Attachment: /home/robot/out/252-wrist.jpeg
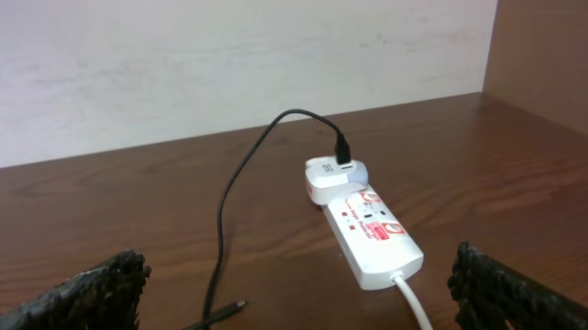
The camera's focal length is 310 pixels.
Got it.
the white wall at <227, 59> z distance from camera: 542 mm
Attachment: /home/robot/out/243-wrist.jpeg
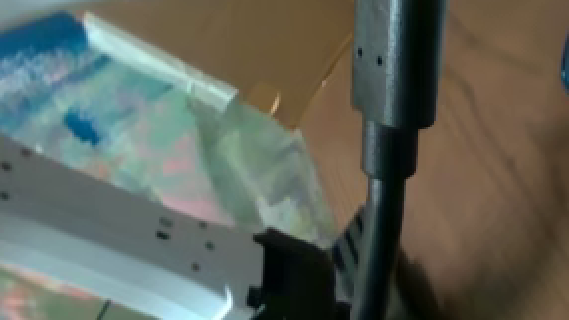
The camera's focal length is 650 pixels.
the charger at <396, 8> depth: 80 mm
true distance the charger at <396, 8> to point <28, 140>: 956 mm
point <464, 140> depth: 571 mm
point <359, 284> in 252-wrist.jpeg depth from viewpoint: 285 mm
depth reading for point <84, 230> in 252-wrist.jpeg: 390 mm
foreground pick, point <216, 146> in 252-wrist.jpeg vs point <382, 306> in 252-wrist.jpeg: point <382, 306> in 252-wrist.jpeg
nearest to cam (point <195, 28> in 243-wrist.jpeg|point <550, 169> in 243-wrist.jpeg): point <550, 169> in 243-wrist.jpeg
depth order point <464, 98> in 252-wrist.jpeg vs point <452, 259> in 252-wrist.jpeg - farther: point <464, 98> in 252-wrist.jpeg
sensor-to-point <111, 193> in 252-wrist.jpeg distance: 459 mm
